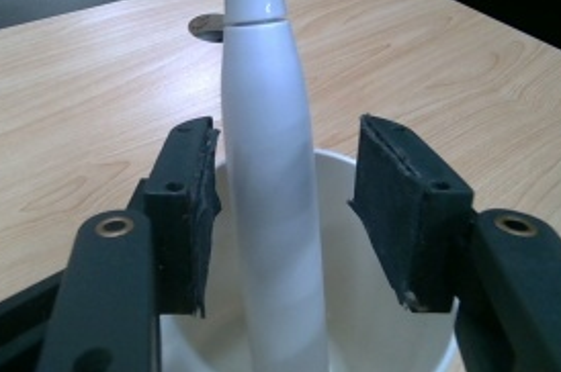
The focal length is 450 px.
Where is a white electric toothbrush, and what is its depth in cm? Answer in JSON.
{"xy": [265, 103], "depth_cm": 9.5}
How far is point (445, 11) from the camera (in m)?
0.44
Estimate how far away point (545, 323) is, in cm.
4.9
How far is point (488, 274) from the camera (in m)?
0.06
